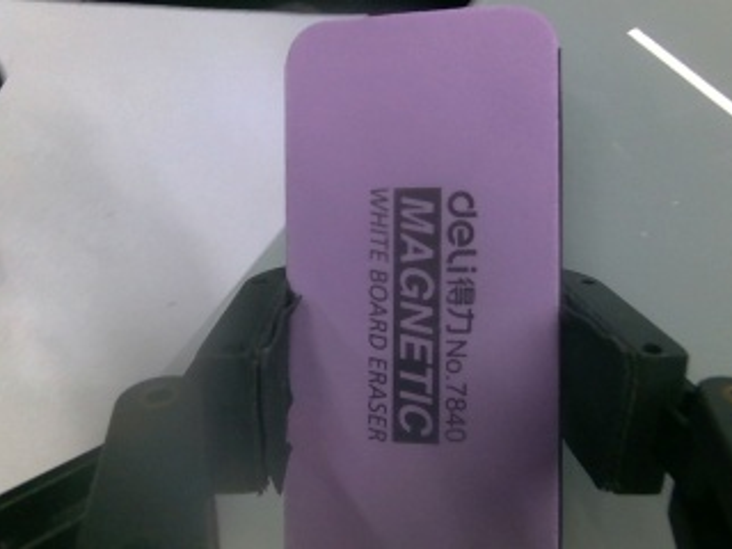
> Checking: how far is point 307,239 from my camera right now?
0.084 m
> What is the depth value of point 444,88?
0.081 m
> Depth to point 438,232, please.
0.079 m
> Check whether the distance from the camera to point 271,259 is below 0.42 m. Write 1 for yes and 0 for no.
1
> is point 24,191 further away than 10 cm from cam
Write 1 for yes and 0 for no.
1
